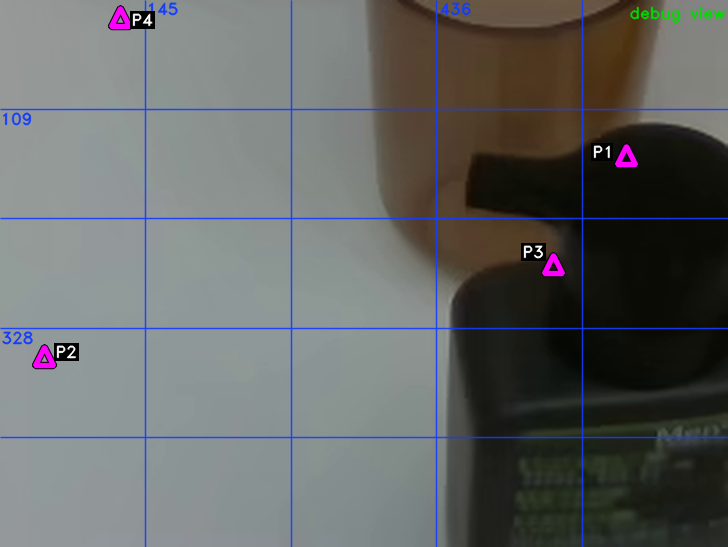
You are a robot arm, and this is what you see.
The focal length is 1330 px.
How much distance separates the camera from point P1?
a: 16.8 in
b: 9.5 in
b
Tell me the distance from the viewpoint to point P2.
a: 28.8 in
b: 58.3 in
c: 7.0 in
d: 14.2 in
d
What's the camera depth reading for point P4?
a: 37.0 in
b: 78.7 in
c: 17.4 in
c
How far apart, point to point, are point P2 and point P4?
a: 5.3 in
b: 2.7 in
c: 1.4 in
a
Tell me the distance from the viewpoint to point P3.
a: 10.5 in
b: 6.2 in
a
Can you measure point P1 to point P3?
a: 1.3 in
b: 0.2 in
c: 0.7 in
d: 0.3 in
a
